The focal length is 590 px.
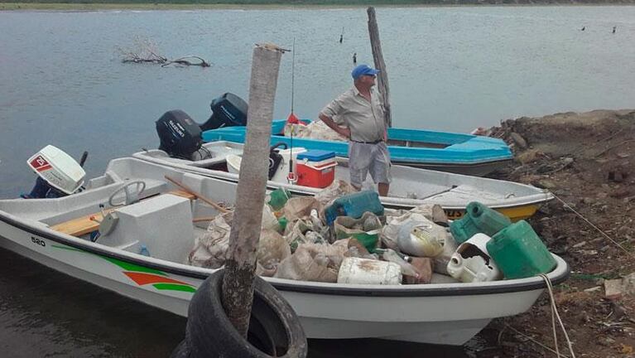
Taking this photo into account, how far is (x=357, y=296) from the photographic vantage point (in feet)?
14.5

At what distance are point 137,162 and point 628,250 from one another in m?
5.85

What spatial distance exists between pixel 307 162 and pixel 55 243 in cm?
307

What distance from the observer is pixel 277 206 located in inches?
241

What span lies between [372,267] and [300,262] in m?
0.58

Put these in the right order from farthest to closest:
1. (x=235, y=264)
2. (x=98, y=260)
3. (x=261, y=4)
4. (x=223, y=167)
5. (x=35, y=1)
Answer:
(x=261, y=4)
(x=35, y=1)
(x=223, y=167)
(x=98, y=260)
(x=235, y=264)

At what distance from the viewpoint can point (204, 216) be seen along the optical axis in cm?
678

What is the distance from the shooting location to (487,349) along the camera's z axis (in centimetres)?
495

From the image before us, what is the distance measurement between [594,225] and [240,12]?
178 ft

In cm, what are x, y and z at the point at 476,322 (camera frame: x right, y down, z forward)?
(125, 113, 461)

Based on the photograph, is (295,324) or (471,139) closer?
(295,324)

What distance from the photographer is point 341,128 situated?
6.68 m

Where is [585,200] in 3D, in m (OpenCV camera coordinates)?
(3.48, 0.27, 7.60)

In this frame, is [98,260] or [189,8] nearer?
[98,260]

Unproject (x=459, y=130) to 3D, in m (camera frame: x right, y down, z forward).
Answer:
(3.56, -1.22, 14.74)

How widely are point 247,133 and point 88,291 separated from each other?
13.7ft

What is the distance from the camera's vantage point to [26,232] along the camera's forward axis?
5.91 metres

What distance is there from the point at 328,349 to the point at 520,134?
7.90 m

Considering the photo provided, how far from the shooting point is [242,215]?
2838mm

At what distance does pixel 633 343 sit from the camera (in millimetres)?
4387

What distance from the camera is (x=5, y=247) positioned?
22.2 feet

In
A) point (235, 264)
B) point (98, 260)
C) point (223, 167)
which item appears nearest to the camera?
point (235, 264)

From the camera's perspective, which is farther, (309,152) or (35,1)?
(35,1)
